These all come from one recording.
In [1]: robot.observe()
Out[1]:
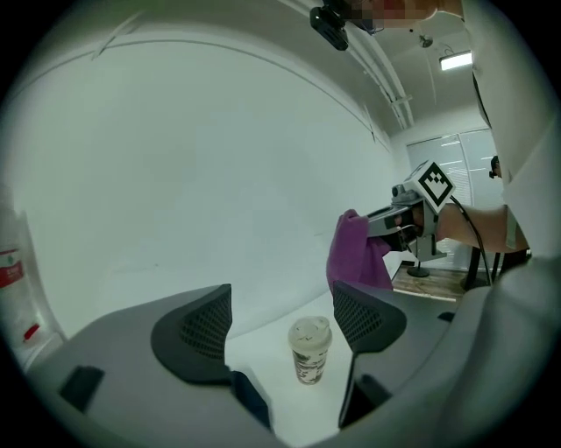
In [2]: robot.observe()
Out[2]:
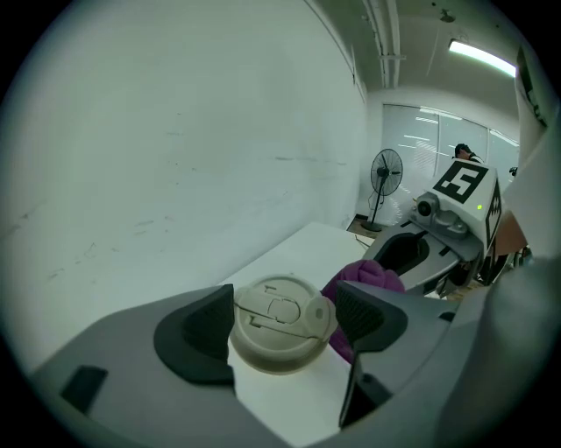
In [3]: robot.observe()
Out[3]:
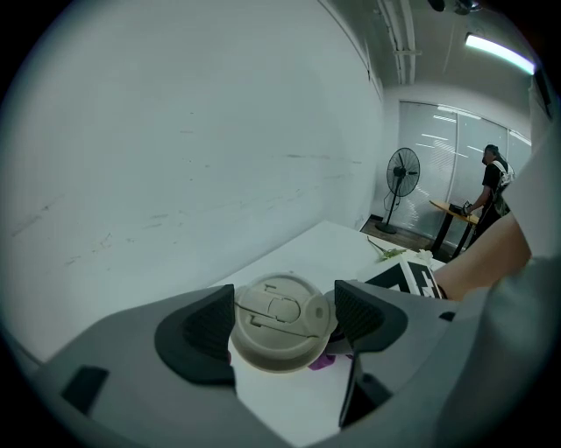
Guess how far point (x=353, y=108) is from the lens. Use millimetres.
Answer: ~684 millimetres
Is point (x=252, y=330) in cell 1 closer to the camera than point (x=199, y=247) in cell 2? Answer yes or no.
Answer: no
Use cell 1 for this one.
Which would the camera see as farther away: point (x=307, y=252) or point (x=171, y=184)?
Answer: point (x=307, y=252)
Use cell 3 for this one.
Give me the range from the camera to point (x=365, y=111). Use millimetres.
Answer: ~877 millimetres
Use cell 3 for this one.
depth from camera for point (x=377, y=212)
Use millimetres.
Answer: ~2042 millimetres
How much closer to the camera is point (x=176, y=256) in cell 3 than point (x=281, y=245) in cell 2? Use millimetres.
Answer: 250 millimetres
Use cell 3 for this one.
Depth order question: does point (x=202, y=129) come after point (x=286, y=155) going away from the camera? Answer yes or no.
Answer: no
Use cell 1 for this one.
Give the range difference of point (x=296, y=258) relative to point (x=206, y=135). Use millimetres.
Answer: ~181 millimetres
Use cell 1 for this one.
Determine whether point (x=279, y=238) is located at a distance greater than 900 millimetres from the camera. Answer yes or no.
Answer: no
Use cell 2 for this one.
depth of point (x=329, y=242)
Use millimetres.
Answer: ~532 millimetres
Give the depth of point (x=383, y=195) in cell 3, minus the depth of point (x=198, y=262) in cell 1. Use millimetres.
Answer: 1515 millimetres
